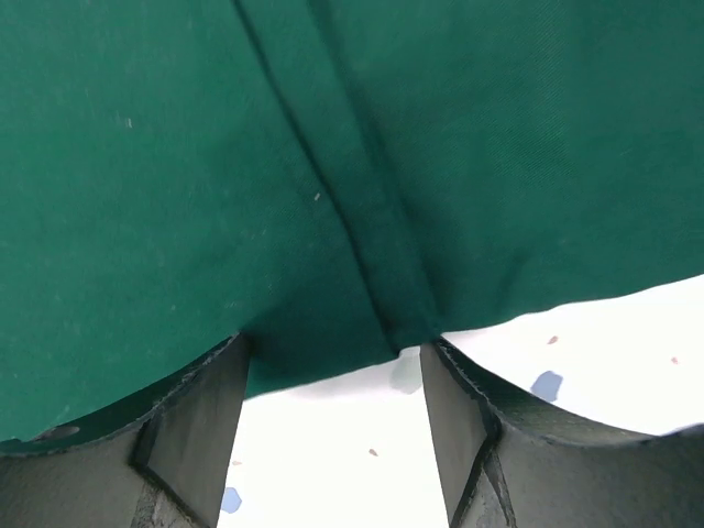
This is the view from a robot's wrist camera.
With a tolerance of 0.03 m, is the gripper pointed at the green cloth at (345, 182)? No
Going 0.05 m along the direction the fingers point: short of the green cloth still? No
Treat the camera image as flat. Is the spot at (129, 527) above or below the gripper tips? Below
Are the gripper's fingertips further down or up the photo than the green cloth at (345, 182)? Down
